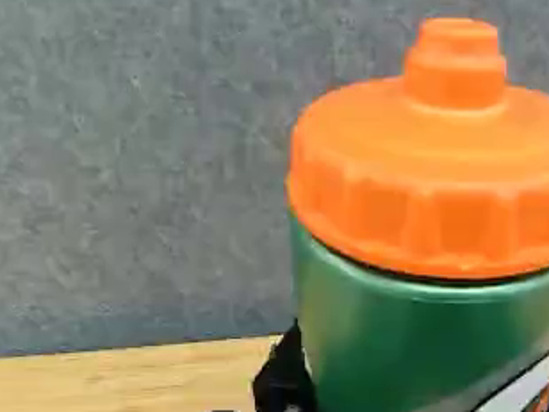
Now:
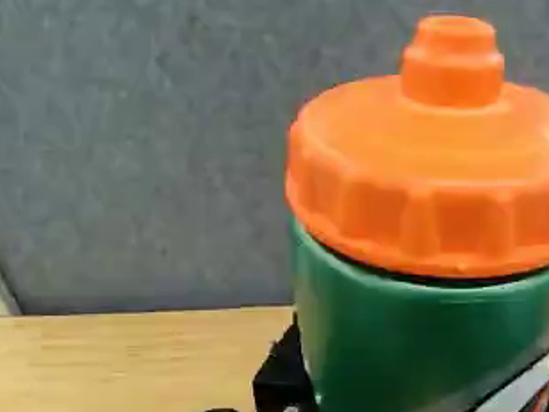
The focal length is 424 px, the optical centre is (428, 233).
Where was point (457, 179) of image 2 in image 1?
moved
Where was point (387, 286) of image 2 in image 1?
moved
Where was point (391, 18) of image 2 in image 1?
out of view
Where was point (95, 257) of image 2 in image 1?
out of view
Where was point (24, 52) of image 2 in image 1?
out of view
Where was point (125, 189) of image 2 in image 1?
out of view
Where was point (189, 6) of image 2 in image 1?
out of view
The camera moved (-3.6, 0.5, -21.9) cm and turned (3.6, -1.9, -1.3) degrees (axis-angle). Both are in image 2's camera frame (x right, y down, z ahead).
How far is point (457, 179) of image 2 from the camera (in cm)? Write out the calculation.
Same point in image 1: it moved, so can't triangulate
Depth by eye ≈ 6.6 cm
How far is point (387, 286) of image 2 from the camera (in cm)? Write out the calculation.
Same point in image 1: it moved, so can't triangulate
Depth by eye ≈ 7.3 cm
